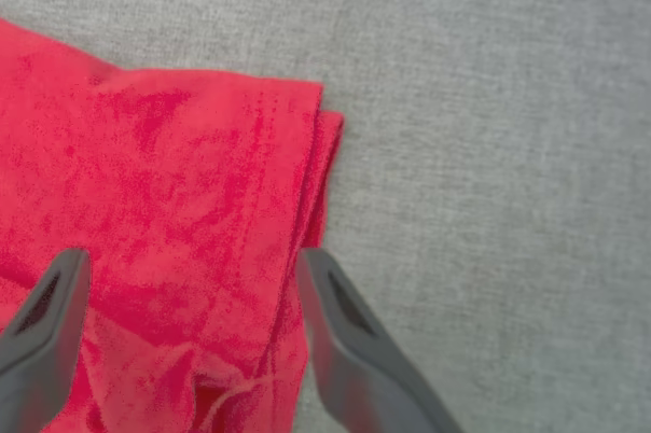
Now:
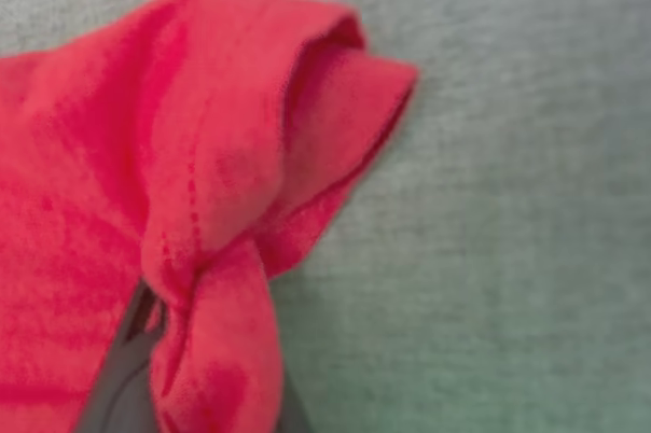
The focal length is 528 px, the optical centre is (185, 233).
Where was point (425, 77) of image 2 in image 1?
[386, 147]
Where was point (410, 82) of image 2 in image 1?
[377, 147]
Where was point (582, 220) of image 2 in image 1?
[445, 250]
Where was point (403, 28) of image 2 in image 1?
[383, 117]
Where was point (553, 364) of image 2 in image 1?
[408, 325]
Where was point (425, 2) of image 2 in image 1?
[398, 107]
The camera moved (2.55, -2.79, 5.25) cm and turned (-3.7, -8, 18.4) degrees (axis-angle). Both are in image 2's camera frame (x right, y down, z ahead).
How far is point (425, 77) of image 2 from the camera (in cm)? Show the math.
Match in image 1: (386, 147)
Lens distortion: small
Without the rotation = (386, 147) rotated by (3.7, 8, -18.4) degrees = (431, 29)
Shift in y = 29 - 77 = -48 px
Pixels from centre = 29 - 233 = -204 px
Depth = (focal length * move down - pixels from centre * move ahead) / shift = (528 * (-2.79) - (-204) * 5.25) / (-48) = (-1473.12 - (-1071)) / (-48) = -402.12 / (-48) = 8.4 cm
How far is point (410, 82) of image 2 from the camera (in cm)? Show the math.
Match in image 1: (377, 147)
Lens distortion: small
Without the rotation = (377, 147) rotated by (3.7, 8, -18.4) degrees = (422, 33)
Shift in y = 33 - 82 = -49 px
Pixels from centre = 33 - 233 = -200 px
Depth = (focal length * move down - pixels from centre * move ahead) / shift = (528 * (-2.79) - (-200) * 5.25) / (-49) = (-1473.12 - (-1050)) / (-49) = -423.12 / (-49) = 8.6 cm
